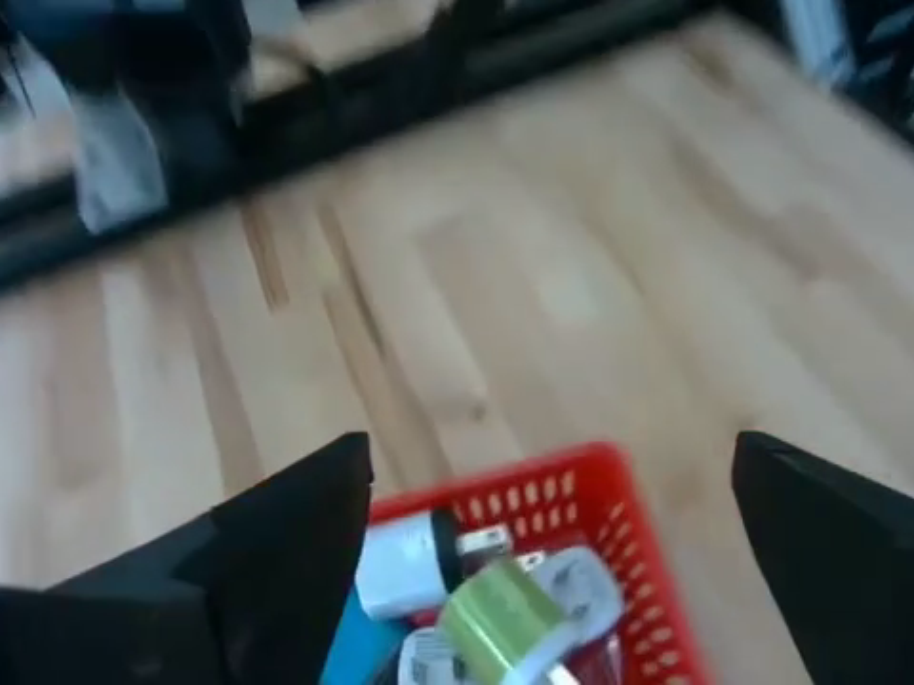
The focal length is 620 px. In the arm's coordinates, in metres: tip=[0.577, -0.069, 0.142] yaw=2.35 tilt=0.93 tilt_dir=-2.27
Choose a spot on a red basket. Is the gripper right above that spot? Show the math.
Red basket: pixel (560, 495)
Spot straight below the gripper: (572, 586)
Gap right in the picture ≈ -0.002 m
Gap up in the picture ≈ 0.031 m
Picture right, in the arm's axes = (cos(yaw), sin(yaw)) = (cos(2.35), sin(2.35)) = (-0.703, 0.711)
Picture up, in the arm's axes = (-sin(yaw), cos(yaw)) = (-0.711, -0.703)
Move = gap right × picture right + gap up × picture up = -0.002 × (-0.703, 0.711) + 0.031 × (-0.711, -0.703) = (-0.021, -0.023) m
Target = tip + move = (0.577, -0.069) + (-0.021, -0.023) = (0.556, -0.092) m
Length of the move = √((-0.021)² + (-0.023)²) = 0.031 m
Lined up (within 0.02 m)? 0.031 ≥ 0.02, so no
